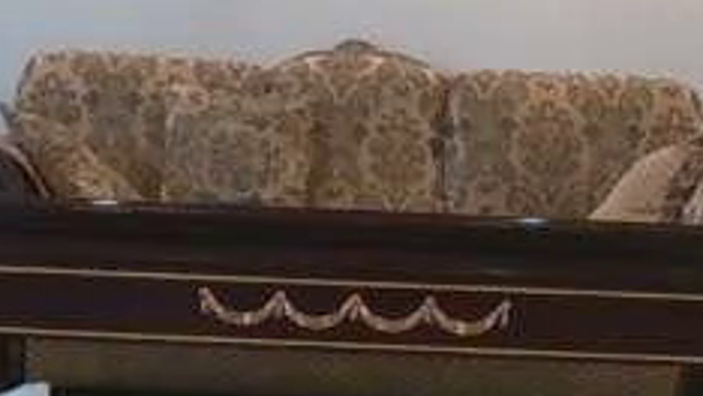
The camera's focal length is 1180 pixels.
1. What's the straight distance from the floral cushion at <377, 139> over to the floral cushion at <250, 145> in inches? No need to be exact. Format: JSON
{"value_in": 16}
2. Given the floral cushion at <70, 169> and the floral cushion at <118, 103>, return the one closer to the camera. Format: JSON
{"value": "floral cushion at <70, 169>"}
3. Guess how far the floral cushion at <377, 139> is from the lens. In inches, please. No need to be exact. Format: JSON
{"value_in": 138}
